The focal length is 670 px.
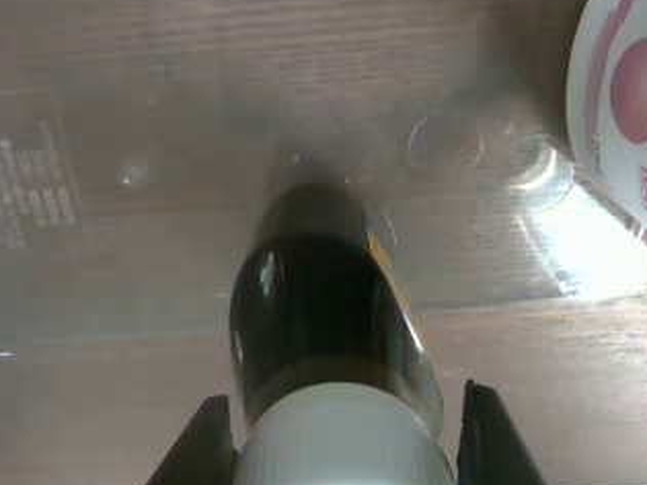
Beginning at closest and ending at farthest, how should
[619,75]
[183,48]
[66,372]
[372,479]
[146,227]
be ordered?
1. [372,479]
2. [619,75]
3. [183,48]
4. [146,227]
5. [66,372]

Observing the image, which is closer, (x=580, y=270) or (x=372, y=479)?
(x=372, y=479)

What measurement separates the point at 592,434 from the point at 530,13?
0.143 meters

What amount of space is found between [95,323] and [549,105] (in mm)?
148

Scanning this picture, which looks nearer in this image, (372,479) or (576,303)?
(372,479)

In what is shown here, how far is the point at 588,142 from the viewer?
0.161 meters

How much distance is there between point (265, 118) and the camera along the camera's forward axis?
17.9cm

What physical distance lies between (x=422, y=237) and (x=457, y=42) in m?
0.057

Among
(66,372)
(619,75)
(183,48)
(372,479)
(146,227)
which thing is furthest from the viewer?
(66,372)

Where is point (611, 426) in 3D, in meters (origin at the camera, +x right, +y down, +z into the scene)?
(0.096, 0.061, 0.230)

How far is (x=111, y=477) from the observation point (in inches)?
9.28

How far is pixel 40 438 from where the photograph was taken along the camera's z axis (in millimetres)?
228

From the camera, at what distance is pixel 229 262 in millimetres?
198

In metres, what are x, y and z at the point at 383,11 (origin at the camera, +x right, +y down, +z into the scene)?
(0.015, -0.059, 0.167)

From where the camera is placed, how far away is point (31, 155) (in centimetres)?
18.2

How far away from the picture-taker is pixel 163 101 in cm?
17.6

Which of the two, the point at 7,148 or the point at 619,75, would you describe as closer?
the point at 619,75

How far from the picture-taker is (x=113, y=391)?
219 mm

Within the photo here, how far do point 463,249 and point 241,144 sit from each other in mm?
72

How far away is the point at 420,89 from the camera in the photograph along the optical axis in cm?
17.6

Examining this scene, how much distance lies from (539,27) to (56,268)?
6.01 inches

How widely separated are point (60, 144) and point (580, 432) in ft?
0.622

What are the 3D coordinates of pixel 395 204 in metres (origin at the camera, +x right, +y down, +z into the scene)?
(0.020, -0.011, 0.191)
